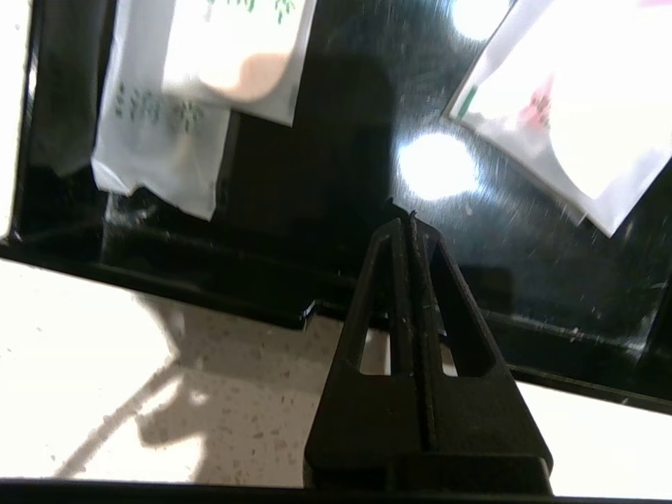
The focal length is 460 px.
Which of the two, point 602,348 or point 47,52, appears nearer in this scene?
point 47,52

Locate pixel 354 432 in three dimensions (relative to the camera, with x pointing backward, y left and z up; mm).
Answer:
(-71, -3, -29)

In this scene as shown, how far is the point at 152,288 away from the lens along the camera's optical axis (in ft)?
0.39

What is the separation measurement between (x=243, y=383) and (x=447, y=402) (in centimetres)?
11.4

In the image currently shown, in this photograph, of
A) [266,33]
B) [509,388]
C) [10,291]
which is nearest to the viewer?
[509,388]

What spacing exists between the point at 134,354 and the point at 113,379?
0.01 meters

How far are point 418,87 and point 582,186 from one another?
0.06m

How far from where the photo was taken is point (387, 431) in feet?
0.23

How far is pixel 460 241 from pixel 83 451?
0.535ft

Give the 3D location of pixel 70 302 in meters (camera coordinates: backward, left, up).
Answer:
(-0.172, 0.096, -0.018)

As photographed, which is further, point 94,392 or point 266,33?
point 94,392

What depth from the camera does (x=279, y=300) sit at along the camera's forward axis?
4.91 inches

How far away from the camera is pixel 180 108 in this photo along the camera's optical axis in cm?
13.6

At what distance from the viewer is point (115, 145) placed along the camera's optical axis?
137mm

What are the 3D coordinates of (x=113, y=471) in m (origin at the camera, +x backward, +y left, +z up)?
(-0.181, 0.086, -0.085)

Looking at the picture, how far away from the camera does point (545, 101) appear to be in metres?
0.13

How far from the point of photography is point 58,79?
0.12m

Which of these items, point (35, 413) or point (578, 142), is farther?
point (35, 413)

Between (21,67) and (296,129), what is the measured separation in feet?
0.32

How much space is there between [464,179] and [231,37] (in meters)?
0.08

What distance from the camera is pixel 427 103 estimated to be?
0.474 feet

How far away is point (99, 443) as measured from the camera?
0.589ft

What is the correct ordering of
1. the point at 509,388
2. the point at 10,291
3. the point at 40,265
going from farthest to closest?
the point at 10,291
the point at 40,265
the point at 509,388
